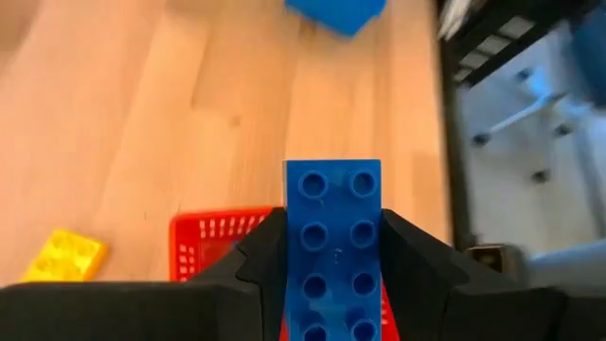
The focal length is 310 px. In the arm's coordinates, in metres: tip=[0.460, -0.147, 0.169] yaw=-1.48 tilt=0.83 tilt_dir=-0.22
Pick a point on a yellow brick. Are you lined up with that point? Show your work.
Yellow brick: at (62, 256)
Going straight down, the gripper lands at: (334, 226)
Offset right in the picture ≈ -0.136 m
Offset up in the picture ≈ 0.007 m (as if seen from straight overhead; perspective puts the point's pixel below the landing spot)
Picture right, in the arm's axes = (cos(yaw), sin(yaw)) = (cos(-1.48), sin(-1.48)) = (0.091, -0.996)
Picture up, in the arm's axes = (-sin(yaw), cos(yaw)) = (0.996, 0.091)
Move = offset right × picture right + offset up × picture up = -0.136 × (0.091, -0.996) + 0.007 × (0.996, 0.091) = (-0.005, 0.136) m
Goal = tip + move = (0.460, -0.147) + (-0.005, 0.136) = (0.455, -0.011) m
Length of the move = √((-0.005)² + 0.136²) = 0.136 m
Lined up (within 0.02 m)? 0.136 ≥ 0.02, so no
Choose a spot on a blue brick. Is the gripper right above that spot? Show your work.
Blue brick: at (333, 250)
Going straight down, the gripper lands at: (334, 226)
Offset right in the picture ≈ -0.004 m
Offset up in the picture ≈ -0.010 m
Picture right, in the arm's axes = (cos(yaw), sin(yaw)) = (cos(-1.48), sin(-1.48)) = (0.091, -0.996)
Picture up, in the arm's axes = (-sin(yaw), cos(yaw)) = (0.996, 0.091)
Move = offset right × picture right + offset up × picture up = -0.004 × (0.091, -0.996) + (-0.010) × (0.996, 0.091) = (-0.010, 0.003) m
Goal = tip + move = (0.460, -0.147) + (-0.010, 0.003) = (0.450, -0.144) m
Length of the move = √((-0.010)² + 0.003²) = 0.010 m
Lined up (within 0.02 m)? 0.010 < 0.02, so yes
